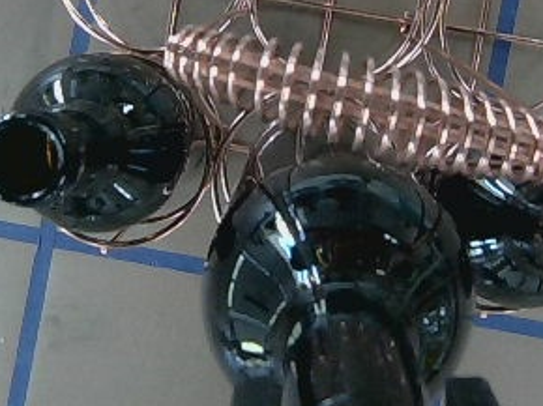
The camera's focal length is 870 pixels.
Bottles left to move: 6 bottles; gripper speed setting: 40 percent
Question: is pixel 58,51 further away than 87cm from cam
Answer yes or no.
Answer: no

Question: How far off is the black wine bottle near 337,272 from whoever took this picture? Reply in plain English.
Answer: Approximately 19.9cm.

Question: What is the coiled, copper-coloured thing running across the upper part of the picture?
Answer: A spiral of metal wire

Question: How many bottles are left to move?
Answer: There are 6 bottles left to move.

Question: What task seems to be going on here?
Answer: A gripper seems to be putting a dark bottle into a wire rack or taking one out.

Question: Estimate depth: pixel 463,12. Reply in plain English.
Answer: It's about 48.1cm away.

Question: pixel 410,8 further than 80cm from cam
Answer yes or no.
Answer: no

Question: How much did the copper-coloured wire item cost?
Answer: I can't tell its price from the photo.

